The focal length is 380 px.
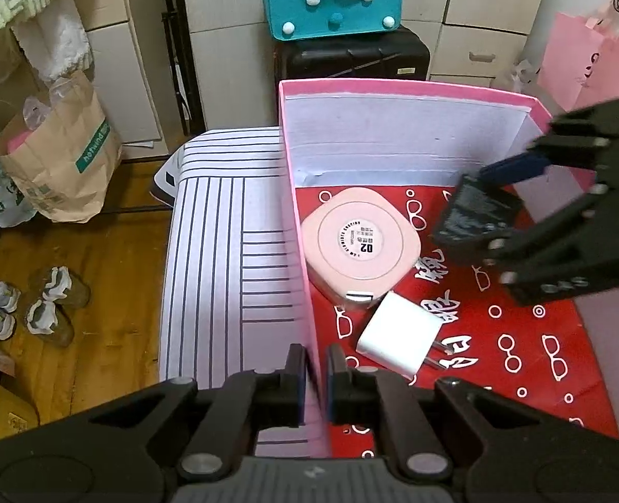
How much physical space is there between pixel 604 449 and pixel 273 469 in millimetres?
63

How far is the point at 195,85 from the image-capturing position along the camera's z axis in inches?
39.83

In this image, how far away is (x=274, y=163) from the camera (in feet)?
1.138

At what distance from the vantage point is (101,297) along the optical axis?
991mm

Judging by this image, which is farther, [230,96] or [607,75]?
[230,96]

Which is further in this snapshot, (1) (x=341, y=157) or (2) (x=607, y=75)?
(2) (x=607, y=75)

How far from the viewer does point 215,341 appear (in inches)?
9.90

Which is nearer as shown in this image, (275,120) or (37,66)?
(37,66)

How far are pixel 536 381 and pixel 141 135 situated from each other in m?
1.311

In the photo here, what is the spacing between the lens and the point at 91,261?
1057mm

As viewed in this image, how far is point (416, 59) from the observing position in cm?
81.3

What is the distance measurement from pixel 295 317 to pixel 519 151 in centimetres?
23.5

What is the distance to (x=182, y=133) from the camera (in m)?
1.289

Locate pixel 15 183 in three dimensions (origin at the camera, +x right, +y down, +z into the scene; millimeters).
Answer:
(-753, -181, 763)

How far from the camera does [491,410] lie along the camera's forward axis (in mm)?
72

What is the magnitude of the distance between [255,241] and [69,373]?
88.5 centimetres

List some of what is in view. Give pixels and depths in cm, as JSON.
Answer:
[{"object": "pink paper bag", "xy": [589, 64], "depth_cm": 72.3}, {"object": "pink rounded case", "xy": [361, 247], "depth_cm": 25.2}, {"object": "open pink box", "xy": [410, 84], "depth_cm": 24.8}, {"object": "black suitcase", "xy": [352, 53], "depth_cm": 77.1}, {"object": "striped bed cover", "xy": [215, 254], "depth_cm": 29.0}, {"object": "white charger plug", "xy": [397, 339], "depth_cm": 22.7}]

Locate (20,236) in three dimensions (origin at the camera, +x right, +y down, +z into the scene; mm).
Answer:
(-1028, -62, 1090)
